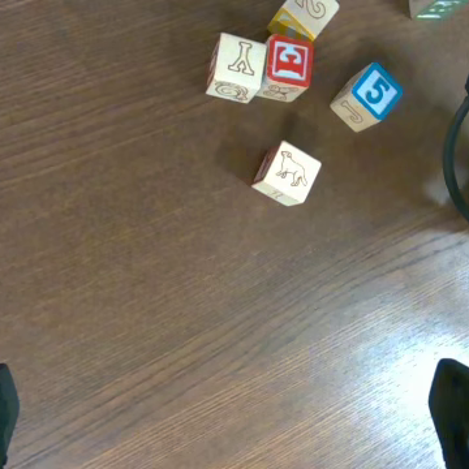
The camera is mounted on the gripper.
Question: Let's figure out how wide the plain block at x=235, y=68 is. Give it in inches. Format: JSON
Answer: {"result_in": 1.3}

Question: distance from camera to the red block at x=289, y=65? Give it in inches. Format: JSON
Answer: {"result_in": 10.6}

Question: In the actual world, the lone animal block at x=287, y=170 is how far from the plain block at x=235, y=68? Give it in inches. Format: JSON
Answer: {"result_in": 2.8}

